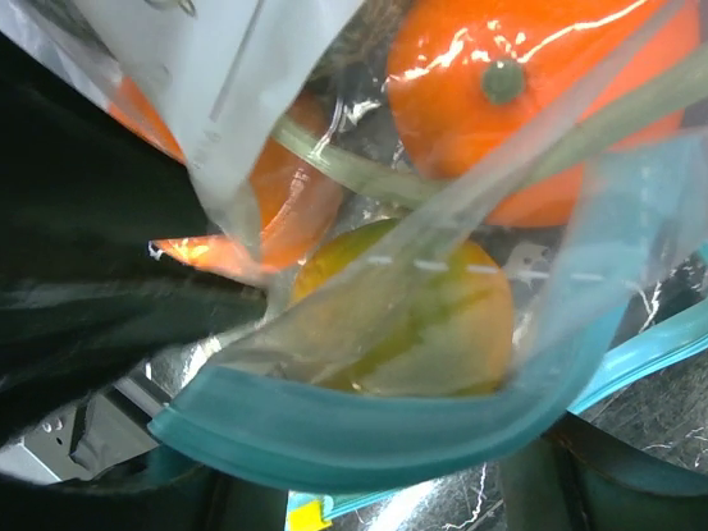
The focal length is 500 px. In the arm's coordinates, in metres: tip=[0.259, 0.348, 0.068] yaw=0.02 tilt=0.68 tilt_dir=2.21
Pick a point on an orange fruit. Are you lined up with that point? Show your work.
Orange fruit: pixel (476, 67)
Where the gripper would land, going straight down: (460, 317)
Error right in the image ~ 0.025 m
Error up in the image ~ 0.082 m
Image right, in the arm's axes = (cos(yaw), sin(yaw)) = (cos(0.02), sin(0.02)) = (1.000, 0.020)
Image up, in the arm's axes = (-sin(yaw), cos(yaw)) = (-0.020, 1.000)
Move = error right * image right + error up * image up = 0.025 * (1.000, 0.020) + 0.082 * (-0.020, 1.000) = (0.023, 0.083) m
Target = tip + move = (0.259, 0.348) + (0.023, 0.083) = (0.282, 0.431) m
Length of the move = sqrt(0.023**2 + 0.083**2) = 0.086 m
Lined up (within 0.02 m)? 0.086 >= 0.02, so no
